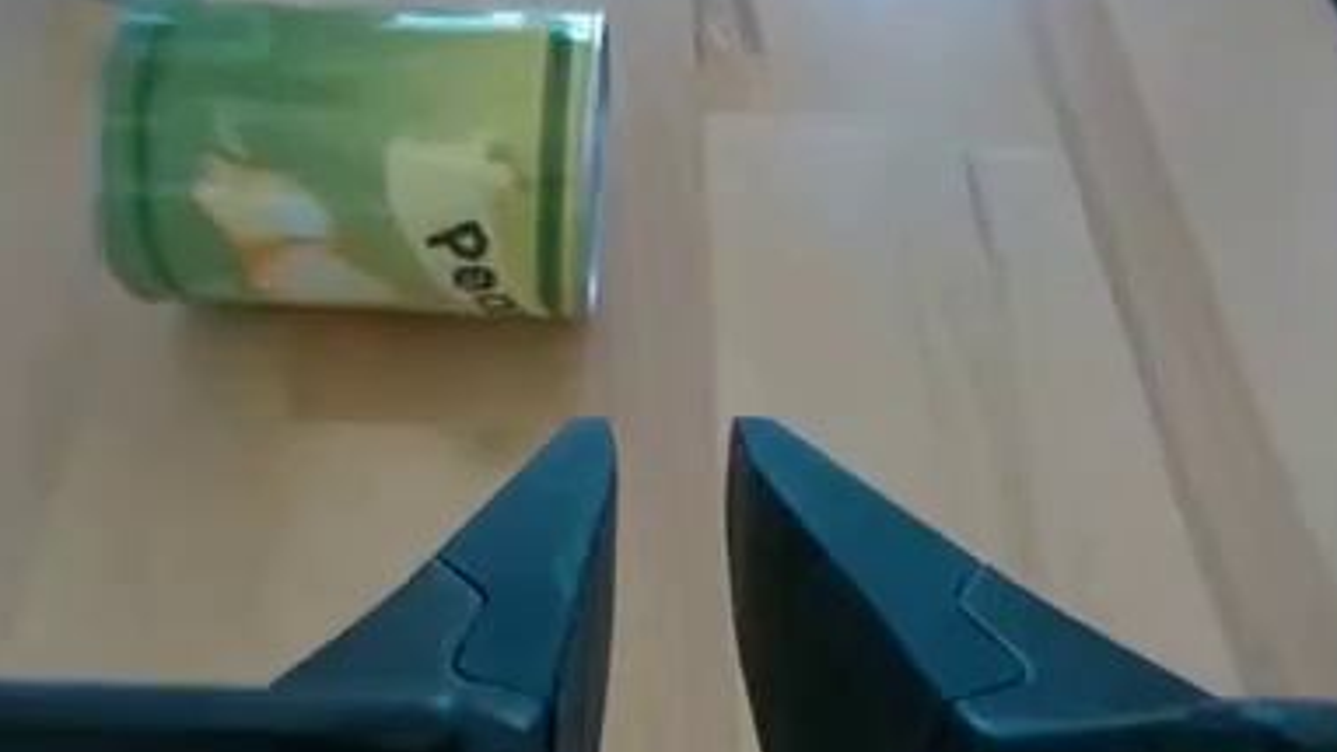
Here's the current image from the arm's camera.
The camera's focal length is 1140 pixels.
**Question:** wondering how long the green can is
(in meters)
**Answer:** 0.095 meters

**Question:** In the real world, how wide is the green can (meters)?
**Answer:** 0.059 meters

